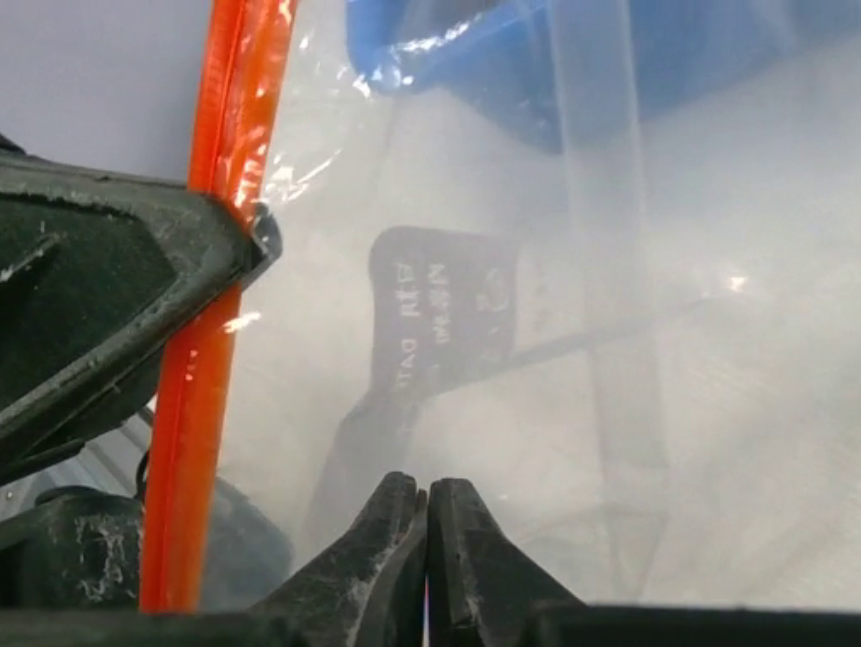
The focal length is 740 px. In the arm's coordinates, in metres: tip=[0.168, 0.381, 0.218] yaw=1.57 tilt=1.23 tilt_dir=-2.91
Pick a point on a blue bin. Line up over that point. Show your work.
Blue bin: at (489, 43)
Going straight down, the gripper lands at: (690, 567)
Offset right in the picture ≈ -0.032 m
Offset up in the picture ≈ 0.201 m
Picture right, in the arm's axes = (cos(yaw), sin(yaw)) = (cos(1.57), sin(1.57)) = (0.001, 1.000)
Picture up, in the arm's axes = (-sin(yaw), cos(yaw)) = (-1.000, 0.001)
Move = offset right · picture right + offset up · picture up = -0.032 · (0.001, 1.000) + 0.201 · (-1.000, 0.001) = (-0.201, -0.032) m
New position = tip + move = (0.168, 0.381) + (-0.201, -0.032) = (-0.033, 0.349) m
Length of the move = √((-0.201)² + (-0.032)²) = 0.204 m
Lined up before moving (within 0.02 m)? 0.204 ≥ 0.02, so no
